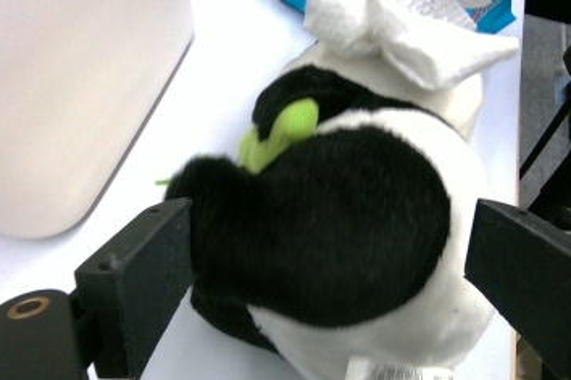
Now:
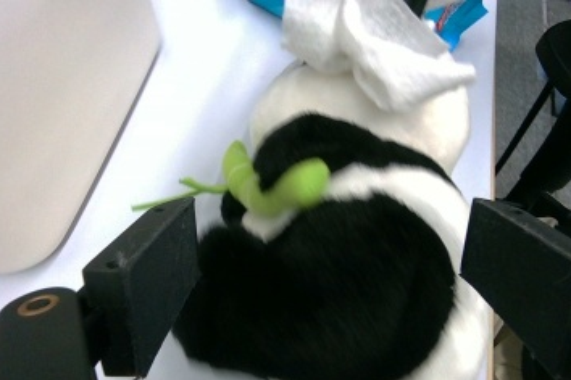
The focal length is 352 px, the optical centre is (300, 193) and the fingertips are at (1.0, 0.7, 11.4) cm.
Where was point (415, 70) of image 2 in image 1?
[463, 44]
